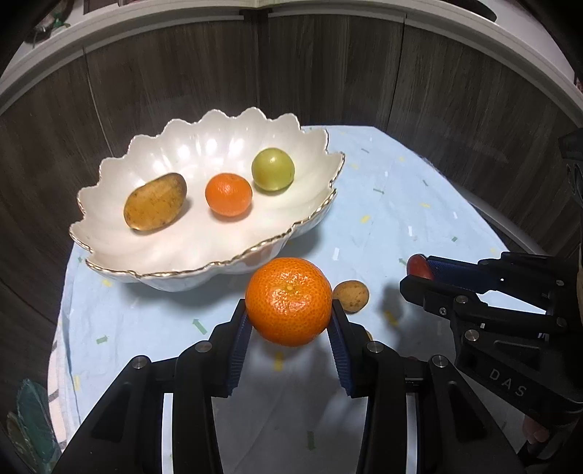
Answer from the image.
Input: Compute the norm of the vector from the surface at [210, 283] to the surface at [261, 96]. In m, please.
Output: 0.603 m
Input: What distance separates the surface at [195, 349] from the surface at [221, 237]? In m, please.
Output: 0.144 m
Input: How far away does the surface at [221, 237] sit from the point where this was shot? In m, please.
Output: 0.206 m
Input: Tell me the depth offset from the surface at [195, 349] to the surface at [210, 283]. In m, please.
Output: 0.110 m
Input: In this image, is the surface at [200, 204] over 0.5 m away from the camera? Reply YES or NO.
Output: NO
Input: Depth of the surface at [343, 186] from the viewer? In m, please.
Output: 0.269 m
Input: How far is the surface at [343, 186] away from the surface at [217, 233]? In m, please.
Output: 0.163 m
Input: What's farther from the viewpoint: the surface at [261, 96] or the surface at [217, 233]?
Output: the surface at [261, 96]
